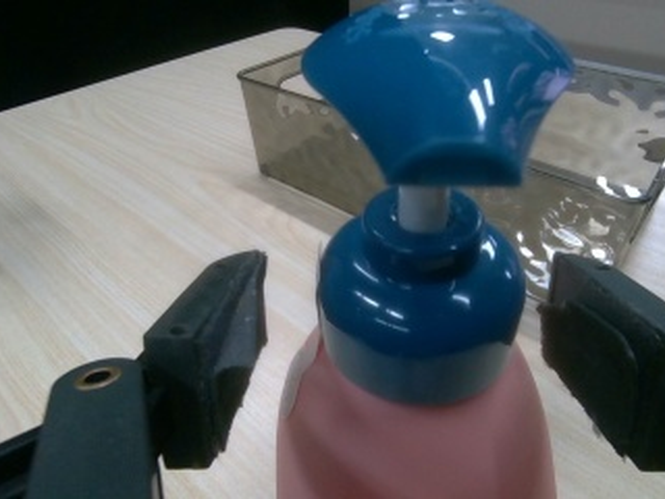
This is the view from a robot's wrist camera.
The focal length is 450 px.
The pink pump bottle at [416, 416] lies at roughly 3.1 in from the camera.
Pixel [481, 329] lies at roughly 2.8 in from the camera.
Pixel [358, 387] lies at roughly 3.3 in from the camera.
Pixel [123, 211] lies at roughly 13.1 in from the camera.
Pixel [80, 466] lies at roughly 1.9 in from the camera.
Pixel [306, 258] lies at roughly 11.0 in from the camera.
